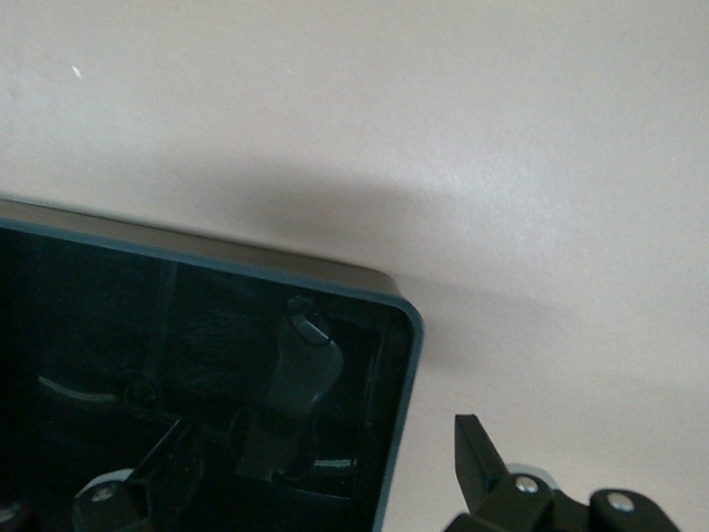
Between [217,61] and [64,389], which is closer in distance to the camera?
[217,61]

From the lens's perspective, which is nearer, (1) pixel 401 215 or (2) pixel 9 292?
(1) pixel 401 215

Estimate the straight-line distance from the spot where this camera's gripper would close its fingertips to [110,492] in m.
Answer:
0.078

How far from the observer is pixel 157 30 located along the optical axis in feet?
0.822

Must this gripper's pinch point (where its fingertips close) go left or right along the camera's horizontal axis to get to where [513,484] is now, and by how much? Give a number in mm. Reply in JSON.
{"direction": "right", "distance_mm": 49}

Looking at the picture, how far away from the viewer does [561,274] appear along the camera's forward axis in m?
0.251

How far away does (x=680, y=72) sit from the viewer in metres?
0.231

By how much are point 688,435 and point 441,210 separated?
0.667 feet

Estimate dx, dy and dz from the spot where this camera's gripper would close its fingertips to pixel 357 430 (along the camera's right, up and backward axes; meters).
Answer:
(0.011, -0.044, -0.109)

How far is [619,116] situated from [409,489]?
0.848 ft

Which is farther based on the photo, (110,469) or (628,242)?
(110,469)

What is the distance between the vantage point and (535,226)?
0.248 m

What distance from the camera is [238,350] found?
272 mm

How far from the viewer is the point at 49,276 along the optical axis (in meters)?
0.274

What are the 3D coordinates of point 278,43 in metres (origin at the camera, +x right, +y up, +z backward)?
(-0.046, 0.129, -0.246)

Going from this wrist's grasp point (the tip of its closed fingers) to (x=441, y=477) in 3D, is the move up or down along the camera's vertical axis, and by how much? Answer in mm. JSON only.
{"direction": "down", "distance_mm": 76}

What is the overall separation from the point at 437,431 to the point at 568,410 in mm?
82

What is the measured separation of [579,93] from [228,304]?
0.783 ft

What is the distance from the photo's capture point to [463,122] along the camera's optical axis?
9.59 inches

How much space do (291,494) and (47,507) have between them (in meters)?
0.171

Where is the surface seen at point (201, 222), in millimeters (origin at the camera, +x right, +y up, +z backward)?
(-97, 28, -265)

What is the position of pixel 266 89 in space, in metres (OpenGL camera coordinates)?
(-0.053, 0.105, -0.250)

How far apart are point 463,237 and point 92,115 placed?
238mm

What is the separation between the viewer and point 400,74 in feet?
0.798

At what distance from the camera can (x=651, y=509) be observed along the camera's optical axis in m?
0.093
